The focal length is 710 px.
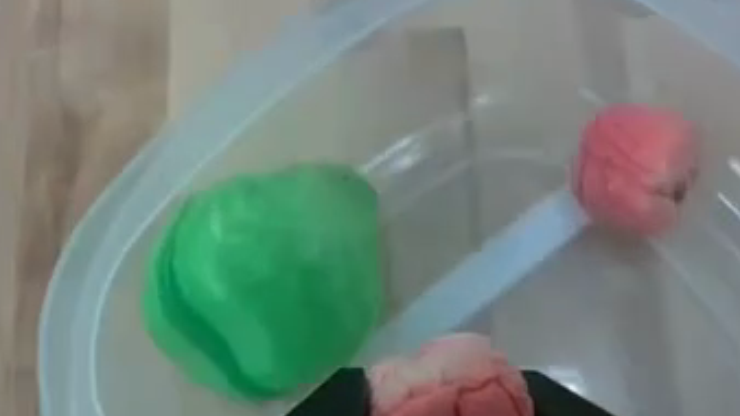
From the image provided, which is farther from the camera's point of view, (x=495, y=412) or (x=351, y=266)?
(x=351, y=266)

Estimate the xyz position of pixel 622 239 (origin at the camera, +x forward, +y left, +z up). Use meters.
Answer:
(0.188, -0.067, -0.009)

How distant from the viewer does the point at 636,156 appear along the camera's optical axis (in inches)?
6.39

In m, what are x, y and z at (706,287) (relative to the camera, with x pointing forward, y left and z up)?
(0.180, -0.086, -0.021)

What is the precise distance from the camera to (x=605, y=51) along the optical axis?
0.218 m

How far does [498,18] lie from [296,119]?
7.0cm

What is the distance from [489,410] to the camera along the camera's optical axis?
86 mm

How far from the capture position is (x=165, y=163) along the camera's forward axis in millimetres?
214

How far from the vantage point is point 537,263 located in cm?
18.6

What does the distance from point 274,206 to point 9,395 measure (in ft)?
0.328

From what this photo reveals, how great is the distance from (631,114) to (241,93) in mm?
115

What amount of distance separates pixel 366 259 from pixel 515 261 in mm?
54

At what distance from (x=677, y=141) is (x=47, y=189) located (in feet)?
0.575

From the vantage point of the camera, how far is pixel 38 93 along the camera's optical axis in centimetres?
23.1

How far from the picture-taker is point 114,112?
0.737 ft

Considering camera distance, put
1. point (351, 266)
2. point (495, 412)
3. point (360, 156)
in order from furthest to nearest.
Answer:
point (360, 156) > point (351, 266) > point (495, 412)

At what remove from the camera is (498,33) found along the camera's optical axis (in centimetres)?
22.4

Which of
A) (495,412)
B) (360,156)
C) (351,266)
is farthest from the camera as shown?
(360,156)

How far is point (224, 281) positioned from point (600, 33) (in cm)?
14.5

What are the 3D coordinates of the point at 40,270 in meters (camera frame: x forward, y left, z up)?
(0.203, 0.095, -0.018)

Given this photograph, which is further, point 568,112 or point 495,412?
point 568,112

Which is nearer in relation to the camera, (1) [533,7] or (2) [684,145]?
(2) [684,145]

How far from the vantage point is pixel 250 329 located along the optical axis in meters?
0.136
